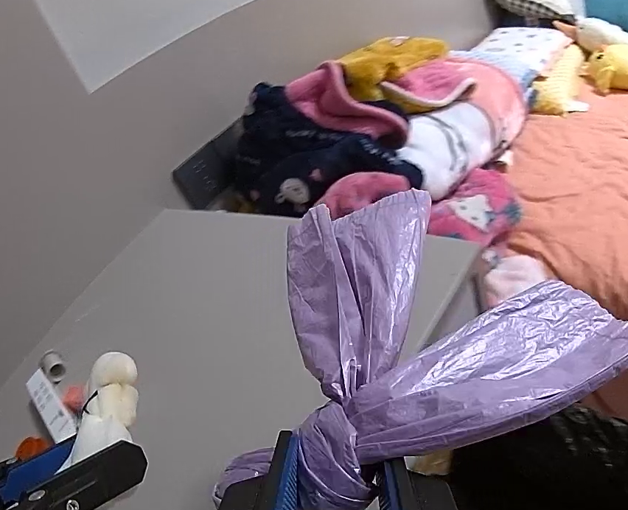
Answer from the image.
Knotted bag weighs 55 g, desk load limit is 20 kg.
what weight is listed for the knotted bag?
The knotted bag is listed at 55 g.
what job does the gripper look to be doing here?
handling a tied plastic bag
Which is the more distant of the spot at (x=539, y=158) and the spot at (x=170, y=228)?
spot at (x=539, y=158)
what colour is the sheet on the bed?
orange
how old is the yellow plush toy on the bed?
can't tell from the photo
Compute the depth of the spot at (x=124, y=243) in camera coordinates. Give it in m.
0.634
Hey, which is nearer the camera, the spot at (x=250, y=54) or the spot at (x=340, y=375)?
spot at (x=340, y=375)
Which object, the spot at (x=197, y=323) or the knotted purple bag at (x=375, y=396), has more distance to the camera?
spot at (x=197, y=323)
